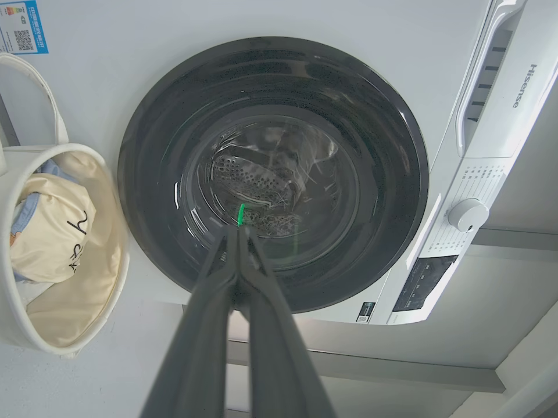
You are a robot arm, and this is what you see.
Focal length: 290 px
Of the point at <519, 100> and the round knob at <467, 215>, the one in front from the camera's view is the point at <519, 100>.
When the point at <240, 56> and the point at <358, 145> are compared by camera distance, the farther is the point at <358, 145>.
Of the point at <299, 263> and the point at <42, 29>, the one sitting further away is the point at <299, 263>.
